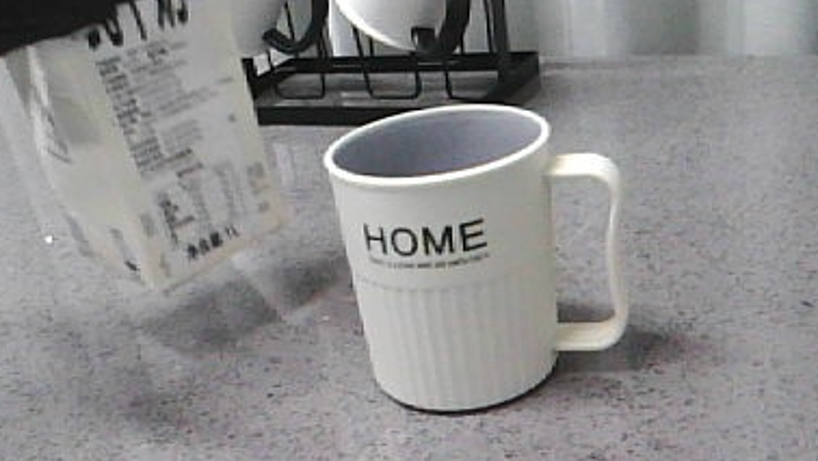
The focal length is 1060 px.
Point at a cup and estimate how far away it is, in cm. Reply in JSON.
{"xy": [453, 254], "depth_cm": 34.8}
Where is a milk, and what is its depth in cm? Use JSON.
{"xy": [148, 137], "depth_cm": 41.9}
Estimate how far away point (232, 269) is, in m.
0.555
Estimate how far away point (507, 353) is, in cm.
37.8
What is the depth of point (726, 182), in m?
0.544
